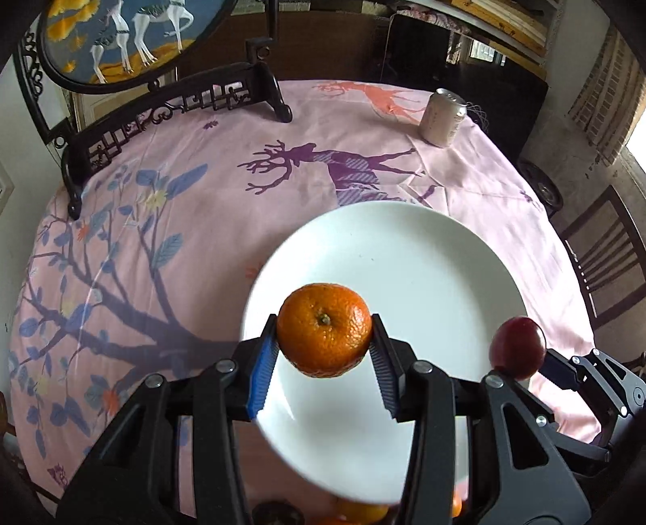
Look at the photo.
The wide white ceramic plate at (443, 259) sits 8.9 inches from the camera.
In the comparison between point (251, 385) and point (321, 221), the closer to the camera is point (251, 385).
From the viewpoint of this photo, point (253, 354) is 3.4 inches away.
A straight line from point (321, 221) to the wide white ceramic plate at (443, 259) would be 5.0 inches long.
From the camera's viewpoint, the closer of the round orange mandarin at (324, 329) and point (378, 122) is the round orange mandarin at (324, 329).
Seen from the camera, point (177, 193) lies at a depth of 9.8 inches.
